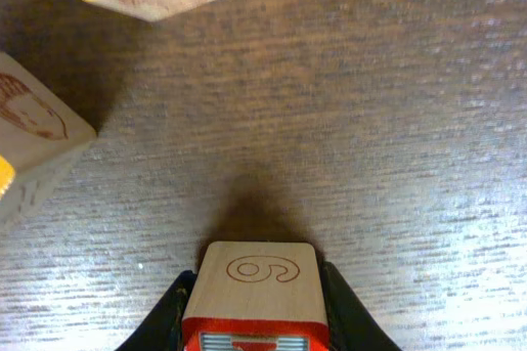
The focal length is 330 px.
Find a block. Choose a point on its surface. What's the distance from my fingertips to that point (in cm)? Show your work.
Where the fingertips would meet: at (247, 288), depth ≈ 9.5 cm
Block: at (255, 313), depth ≈ 7.0 cm
Ahead = object depth - fingertip depth = 7.0 - 9.5 = -2.5 cm
Right of the fingertips ≈ 0.2 cm
Down from the fingertips ≈ -0.3 cm
Straight-line distance = √(ahead² + right² + down²) = √((-2.5)² + 0.2² + (-0.3)²) = 2.5 cm
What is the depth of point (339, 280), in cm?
7.9
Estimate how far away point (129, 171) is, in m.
0.091
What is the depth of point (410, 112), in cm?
8.1
